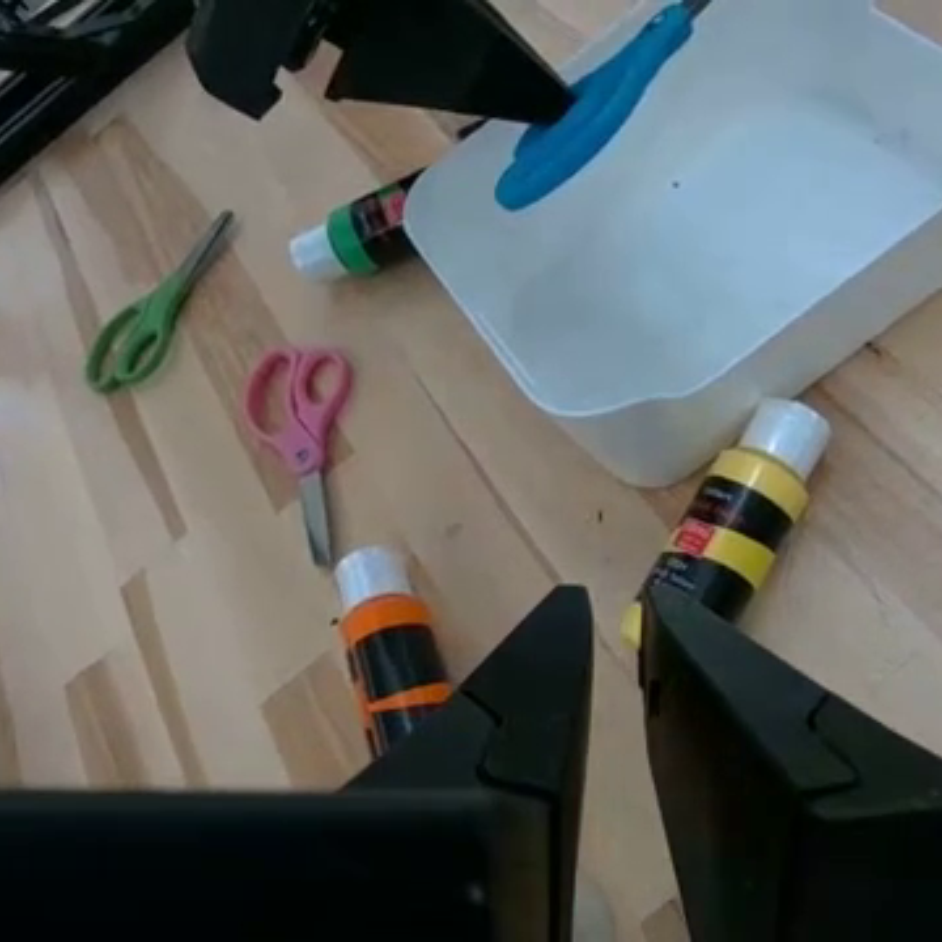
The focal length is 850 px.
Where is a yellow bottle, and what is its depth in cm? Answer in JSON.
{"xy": [741, 514], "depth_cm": 27.8}
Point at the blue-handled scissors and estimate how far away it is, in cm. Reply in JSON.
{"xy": [563, 145], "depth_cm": 26.9}
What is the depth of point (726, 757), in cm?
7.2
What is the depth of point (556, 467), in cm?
34.8
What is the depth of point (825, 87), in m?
0.360
